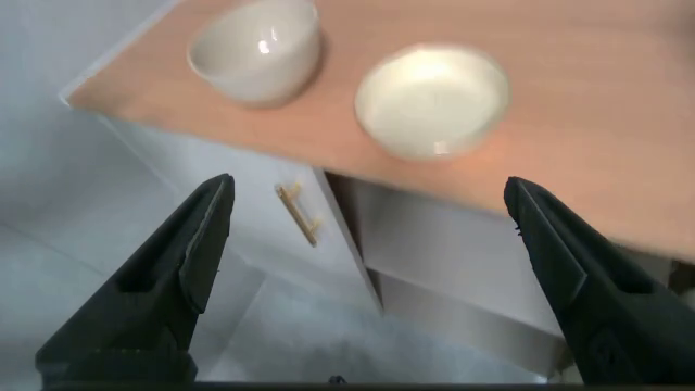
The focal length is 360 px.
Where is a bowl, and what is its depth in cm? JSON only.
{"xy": [255, 49], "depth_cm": 43.8}
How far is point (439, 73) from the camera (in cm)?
35.8
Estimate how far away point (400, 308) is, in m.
0.840
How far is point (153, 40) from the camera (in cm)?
58.0
